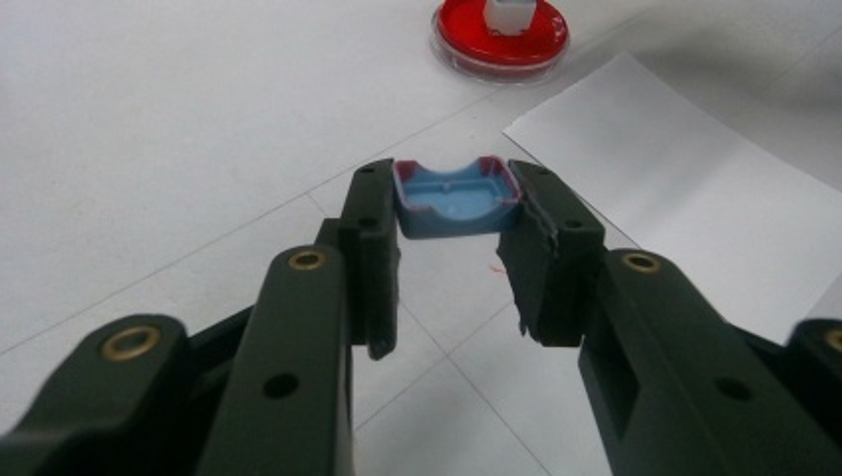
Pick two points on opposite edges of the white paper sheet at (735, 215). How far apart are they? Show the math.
Real span ≈ 14.9 cm
Edges: (578, 84), (825, 290)
Span in the image = √((825 - 578)² + (290 - 84)²) = 322 px
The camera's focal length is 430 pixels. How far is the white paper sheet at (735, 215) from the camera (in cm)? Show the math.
Depth = focal length · real span / span in the image = 430 · 14.9 / 322 = 19.9 cm
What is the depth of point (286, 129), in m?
0.209
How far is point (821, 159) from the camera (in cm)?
22.2
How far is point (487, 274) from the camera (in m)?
0.171
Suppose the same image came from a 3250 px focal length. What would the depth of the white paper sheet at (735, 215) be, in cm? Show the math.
Depth = focal length · real span / span in the image = 3250 · 14.9 / 322 = 150.4 cm
